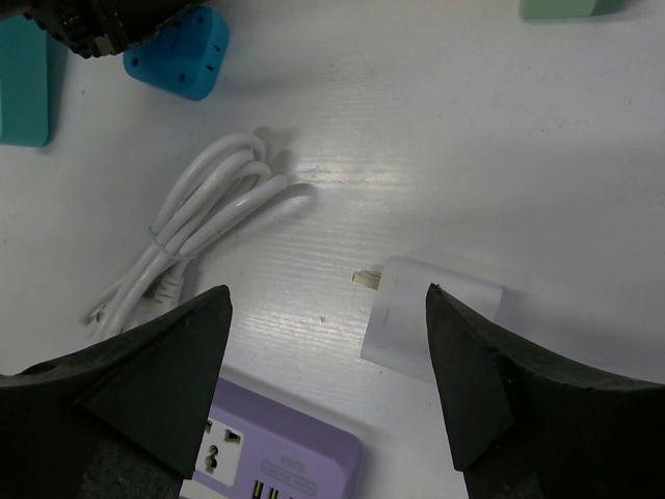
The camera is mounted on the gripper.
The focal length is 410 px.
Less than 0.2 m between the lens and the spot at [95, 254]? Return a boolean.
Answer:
false
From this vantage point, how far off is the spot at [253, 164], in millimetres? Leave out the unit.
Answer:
225
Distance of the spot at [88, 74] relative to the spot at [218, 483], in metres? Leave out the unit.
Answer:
0.296
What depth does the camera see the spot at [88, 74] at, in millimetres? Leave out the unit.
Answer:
299
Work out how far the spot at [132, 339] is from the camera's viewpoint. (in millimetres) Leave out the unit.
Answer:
95
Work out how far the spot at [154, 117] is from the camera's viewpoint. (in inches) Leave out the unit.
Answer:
11.0
